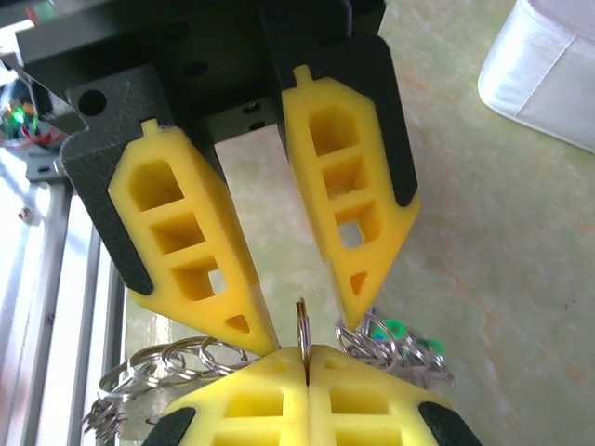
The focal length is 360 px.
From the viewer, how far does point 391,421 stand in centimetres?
5.9

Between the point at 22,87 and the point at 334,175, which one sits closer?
the point at 334,175

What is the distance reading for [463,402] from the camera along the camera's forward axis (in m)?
0.243

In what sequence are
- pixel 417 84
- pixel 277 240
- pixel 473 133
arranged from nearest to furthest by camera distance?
pixel 277 240, pixel 473 133, pixel 417 84

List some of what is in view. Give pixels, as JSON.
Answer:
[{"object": "small split ring", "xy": [302, 321]}]

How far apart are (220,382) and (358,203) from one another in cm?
4.9

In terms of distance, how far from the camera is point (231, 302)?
3.45 inches

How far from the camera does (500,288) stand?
10.92 inches

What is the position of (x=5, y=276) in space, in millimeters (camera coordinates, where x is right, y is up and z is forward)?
(-234, -42, 284)

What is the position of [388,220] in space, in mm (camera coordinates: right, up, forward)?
(21, 1, 88)

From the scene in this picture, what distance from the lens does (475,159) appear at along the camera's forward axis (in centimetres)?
33.1

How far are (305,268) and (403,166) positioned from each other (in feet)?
0.677

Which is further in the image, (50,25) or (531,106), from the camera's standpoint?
(531,106)

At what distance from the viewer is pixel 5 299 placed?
0.906 ft

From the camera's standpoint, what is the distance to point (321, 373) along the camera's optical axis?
0.075 m

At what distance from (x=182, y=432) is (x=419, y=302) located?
0.243 m

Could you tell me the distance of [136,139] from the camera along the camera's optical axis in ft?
0.261

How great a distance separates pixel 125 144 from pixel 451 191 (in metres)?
0.292
